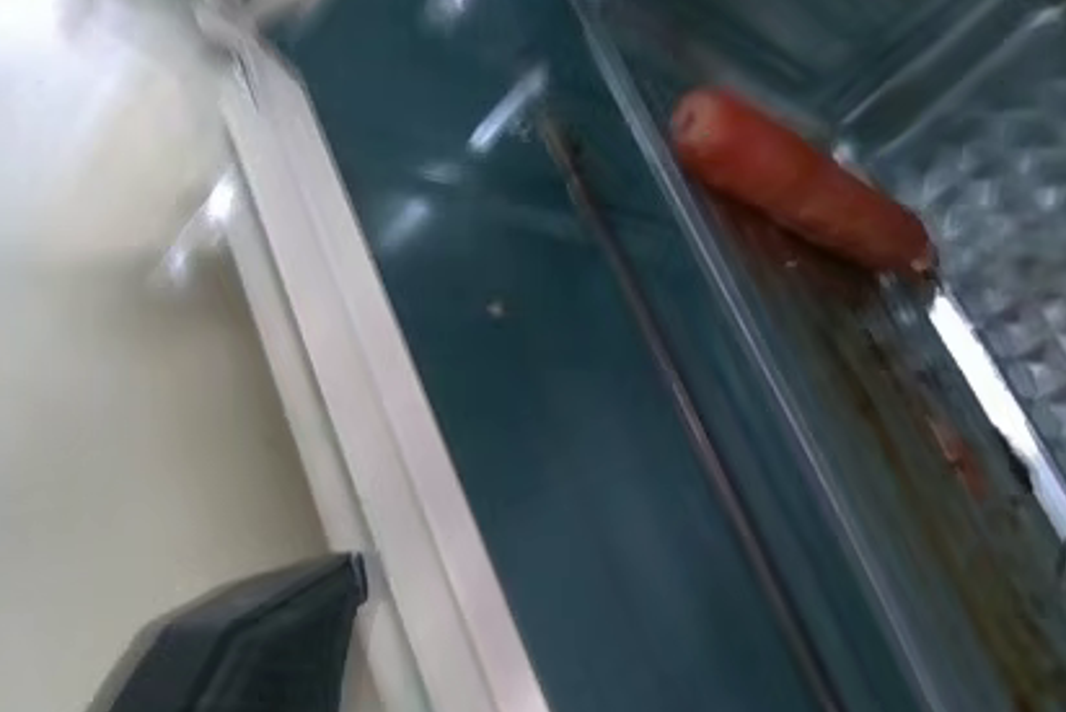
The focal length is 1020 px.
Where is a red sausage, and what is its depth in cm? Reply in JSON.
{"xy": [733, 146], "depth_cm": 23.7}
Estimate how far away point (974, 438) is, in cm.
32.5
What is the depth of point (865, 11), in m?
0.323
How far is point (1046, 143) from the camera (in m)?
0.334
